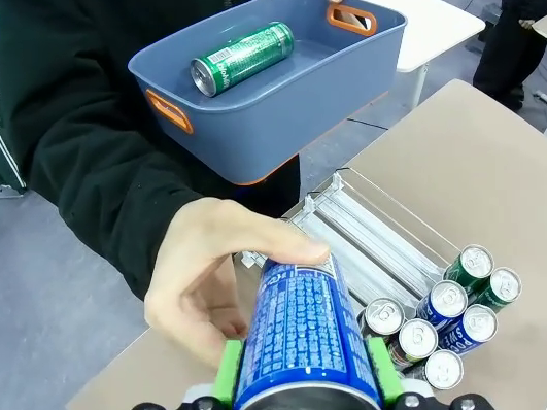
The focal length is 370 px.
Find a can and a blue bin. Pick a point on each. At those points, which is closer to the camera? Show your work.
Can: pixel (307, 403), depth ≈ 10.1 cm
Blue bin: pixel (245, 131), depth ≈ 31.5 cm
Comparison: 10.1 < 31.5
Closer: can
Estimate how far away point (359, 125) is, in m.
2.04
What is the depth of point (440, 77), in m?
2.31
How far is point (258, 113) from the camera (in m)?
0.31
